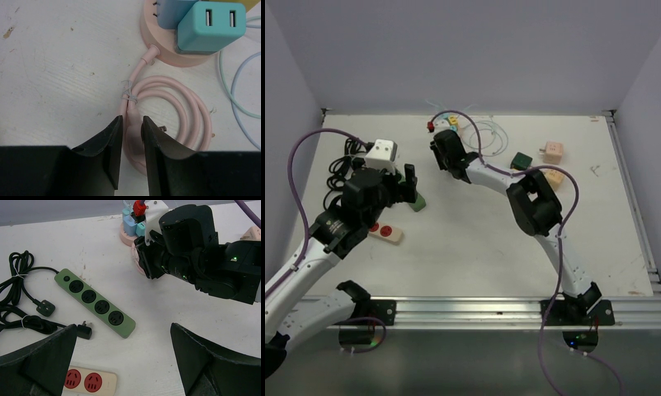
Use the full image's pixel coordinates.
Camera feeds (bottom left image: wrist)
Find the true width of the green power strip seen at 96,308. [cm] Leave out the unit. 4.6
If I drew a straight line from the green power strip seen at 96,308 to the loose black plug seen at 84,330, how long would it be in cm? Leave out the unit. 6.0
